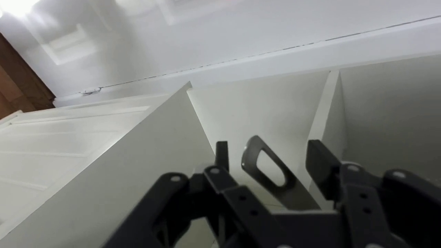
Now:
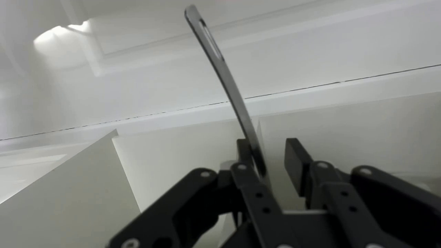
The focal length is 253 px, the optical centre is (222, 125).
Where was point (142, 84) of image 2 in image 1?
[212, 31]
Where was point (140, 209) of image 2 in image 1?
[215, 154]
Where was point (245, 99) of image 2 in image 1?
[326, 41]
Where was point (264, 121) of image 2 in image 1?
[345, 71]
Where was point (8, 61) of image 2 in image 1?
[96, 16]
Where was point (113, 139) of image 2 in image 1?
[188, 91]
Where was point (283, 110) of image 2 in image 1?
[373, 52]
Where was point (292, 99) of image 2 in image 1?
[387, 38]
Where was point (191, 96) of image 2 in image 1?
[263, 41]
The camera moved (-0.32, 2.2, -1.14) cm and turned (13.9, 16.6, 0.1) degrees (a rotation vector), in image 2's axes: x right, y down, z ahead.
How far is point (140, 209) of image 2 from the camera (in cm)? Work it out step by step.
In image 1: (215, 154)
Lens distortion: small
Corrected for the turn = (215, 154) rotated by (-13.9, -16.6, -0.1) degrees = (136, 223)
Shift in y = 223 - 209 = 14 px
Pixels from centre = 223 - 125 = 98 px
Depth = (focal length * move down - pixels from centre * move ahead) / shift = (253 * 2.2 - 98 * (-1.14)) / 14 = (556.6 - (-111.72)) / 14 = 668.32 / 14 = 47.7 cm
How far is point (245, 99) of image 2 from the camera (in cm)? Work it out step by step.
In image 1: (326, 41)
Lens distortion: small
Corrected for the turn = (326, 41) rotated by (-13.9, -16.6, -0.1) degrees = (244, 109)
Shift in y = 109 - 99 = 10 px
Pixels from centre = 109 - 125 = -16 px
Depth = (focal length * move down - pixels from centre * move ahead) / shift = (253 * 2.2 - (-16) * (-1.14)) / 10 = (556.6 - 18.24) / 10 = 538.36 / 10 = 53.8 cm
